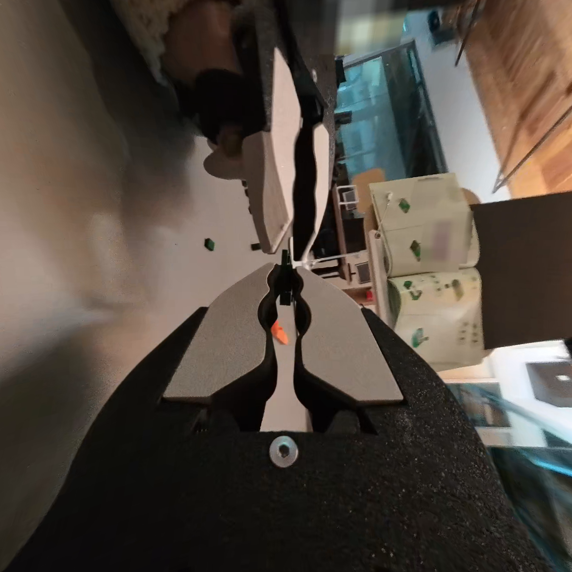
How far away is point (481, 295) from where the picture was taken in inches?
18.36

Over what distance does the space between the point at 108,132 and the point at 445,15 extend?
6557mm

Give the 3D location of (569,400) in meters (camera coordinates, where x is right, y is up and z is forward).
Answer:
(3.072, -1.240, 2.604)

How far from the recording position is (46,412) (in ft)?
0.284

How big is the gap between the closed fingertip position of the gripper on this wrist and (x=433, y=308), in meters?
0.393

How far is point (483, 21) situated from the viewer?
12.815ft

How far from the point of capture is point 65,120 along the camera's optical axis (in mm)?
107

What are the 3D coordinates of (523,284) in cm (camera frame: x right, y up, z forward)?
(46.4, 0.2, 46.8)

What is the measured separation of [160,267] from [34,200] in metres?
0.063

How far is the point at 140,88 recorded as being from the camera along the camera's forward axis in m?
0.153

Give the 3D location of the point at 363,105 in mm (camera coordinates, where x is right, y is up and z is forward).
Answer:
(1493, 3483, 4633)

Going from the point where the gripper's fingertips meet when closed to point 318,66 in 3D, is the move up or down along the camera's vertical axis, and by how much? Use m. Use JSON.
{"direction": "up", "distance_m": 0.119}

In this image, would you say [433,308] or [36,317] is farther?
[433,308]

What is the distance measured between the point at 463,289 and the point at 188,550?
532mm

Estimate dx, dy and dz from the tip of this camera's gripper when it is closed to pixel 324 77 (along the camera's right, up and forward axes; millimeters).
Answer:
(24, 120, 7)

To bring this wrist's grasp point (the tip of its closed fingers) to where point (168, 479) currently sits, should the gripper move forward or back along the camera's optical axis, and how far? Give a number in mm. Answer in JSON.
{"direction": "back", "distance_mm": 98}

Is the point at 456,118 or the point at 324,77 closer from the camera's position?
the point at 324,77

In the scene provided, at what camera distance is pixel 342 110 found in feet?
15.555

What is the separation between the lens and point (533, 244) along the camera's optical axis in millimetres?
469

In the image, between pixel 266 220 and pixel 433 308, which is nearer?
pixel 266 220

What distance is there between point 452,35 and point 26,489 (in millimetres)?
6575

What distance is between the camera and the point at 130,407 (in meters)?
0.060

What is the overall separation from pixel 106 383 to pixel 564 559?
597.3 cm

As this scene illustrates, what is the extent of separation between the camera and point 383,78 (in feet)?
14.936

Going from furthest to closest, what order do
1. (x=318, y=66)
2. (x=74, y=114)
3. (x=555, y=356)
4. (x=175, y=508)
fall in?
1. (x=555, y=356)
2. (x=318, y=66)
3. (x=74, y=114)
4. (x=175, y=508)

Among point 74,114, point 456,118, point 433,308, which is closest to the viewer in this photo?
point 74,114

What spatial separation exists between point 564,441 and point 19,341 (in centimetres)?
422.7
